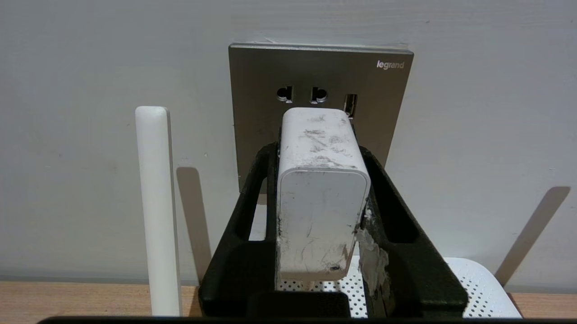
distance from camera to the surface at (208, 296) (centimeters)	7
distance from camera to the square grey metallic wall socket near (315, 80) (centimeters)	14
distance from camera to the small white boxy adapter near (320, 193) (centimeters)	10
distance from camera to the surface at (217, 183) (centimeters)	18
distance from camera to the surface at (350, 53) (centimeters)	13
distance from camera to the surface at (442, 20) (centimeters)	13
